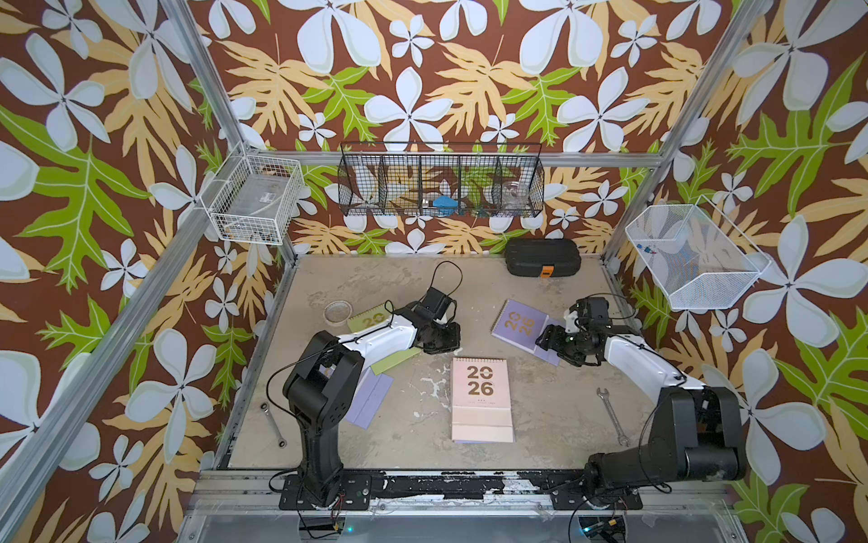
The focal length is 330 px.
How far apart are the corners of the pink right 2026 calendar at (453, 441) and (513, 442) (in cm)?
14.9
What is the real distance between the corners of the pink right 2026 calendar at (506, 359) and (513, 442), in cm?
21.2
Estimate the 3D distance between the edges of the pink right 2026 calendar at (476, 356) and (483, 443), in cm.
22.1
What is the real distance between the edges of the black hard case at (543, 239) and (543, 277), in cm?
16.2
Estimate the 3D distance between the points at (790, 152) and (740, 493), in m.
0.70
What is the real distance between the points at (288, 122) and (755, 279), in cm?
115.3
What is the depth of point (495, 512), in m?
0.74
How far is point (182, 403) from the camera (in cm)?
72.4
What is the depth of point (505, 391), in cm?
87.8
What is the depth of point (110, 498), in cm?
55.7
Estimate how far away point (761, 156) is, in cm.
67.9
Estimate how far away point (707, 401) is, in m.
0.47
